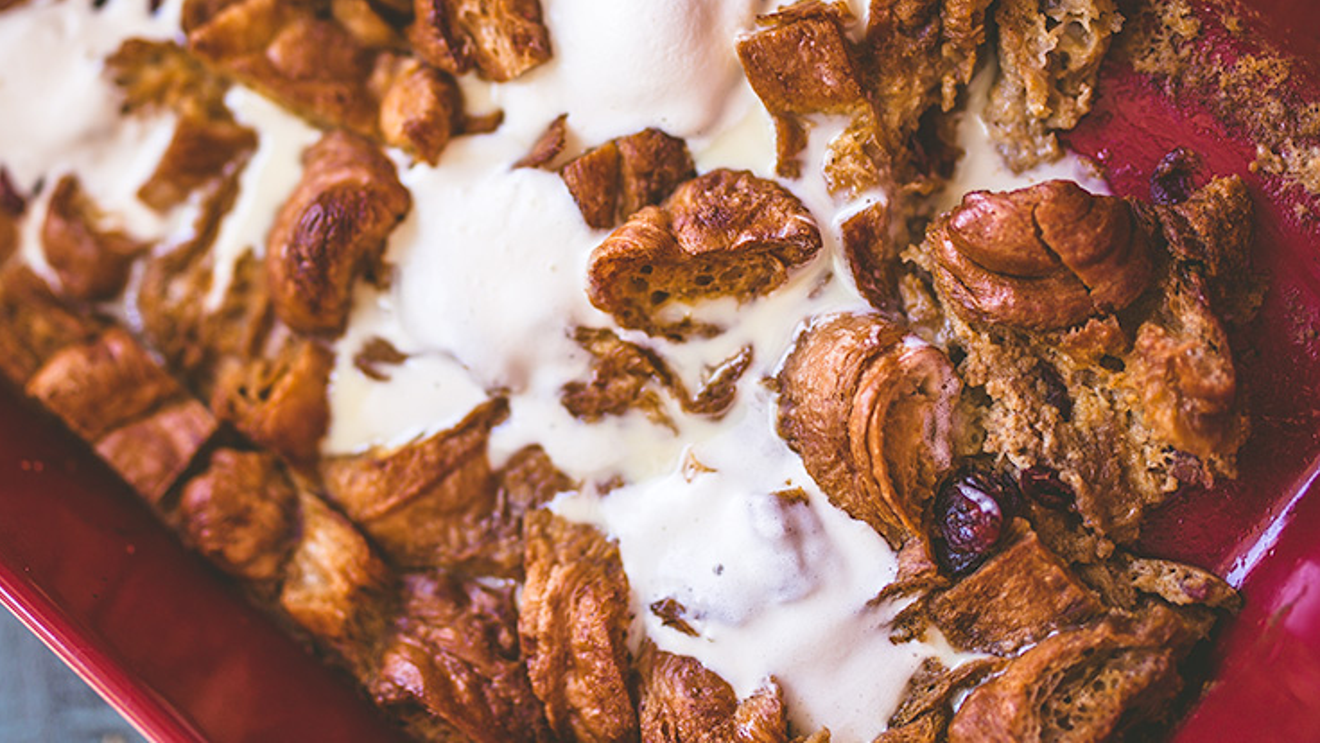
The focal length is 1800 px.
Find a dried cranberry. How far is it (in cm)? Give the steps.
Pixel: (971, 519)
Opposite edges: (944, 571), (994, 474)
Size in pixels = sqrt((994 - 944)^2 + (571 - 474)^2) = 109 px
True size ≈ 1.8 cm
Depth = focal length * true size / size in pixels = 1800 * 1.8 / 109 = 29.7 cm
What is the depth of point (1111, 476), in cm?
29.6
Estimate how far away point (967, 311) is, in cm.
29.7
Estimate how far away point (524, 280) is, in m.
0.321
